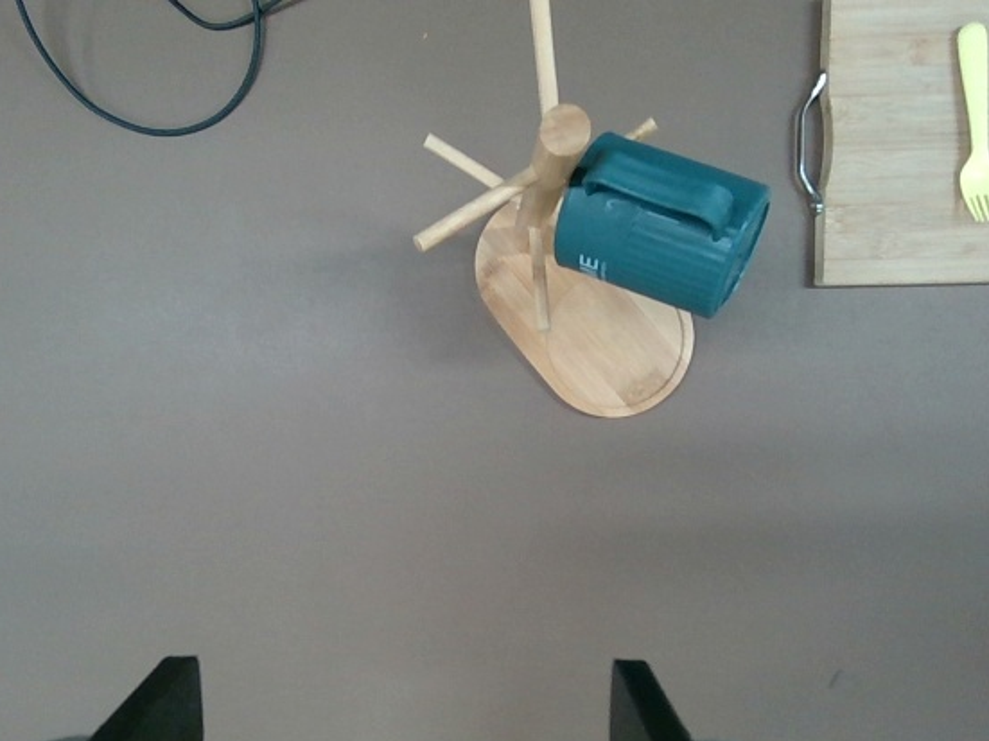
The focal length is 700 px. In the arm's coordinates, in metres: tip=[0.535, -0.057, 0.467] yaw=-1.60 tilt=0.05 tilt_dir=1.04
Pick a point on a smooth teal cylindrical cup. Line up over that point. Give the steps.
Smooth teal cylindrical cup: pixel (656, 223)
Going straight down, the gripper lands at: (463, 474)
Offset right in the picture ≈ 0.110 m
Offset up in the picture ≈ 0.158 m
Picture right, in the arm's axes = (cos(yaw), sin(yaw)) = (cos(-1.60), sin(-1.60)) = (-0.029, -1.000)
Picture up, in the arm's axes = (-sin(yaw), cos(yaw)) = (1.000, -0.029)
Move = offset right × picture right + offset up × picture up = 0.110 × (-0.029, -1.000) + 0.158 × (1.000, -0.029) = (0.155, -0.115) m
Target = tip + move = (0.535, -0.057) + (0.155, -0.115) = (0.690, -0.172) m
Distance to move = √(0.155² + (-0.115)²) = 0.193 m
Lined up before the move (within 0.02 m)? 0.193 ≥ 0.02, so no
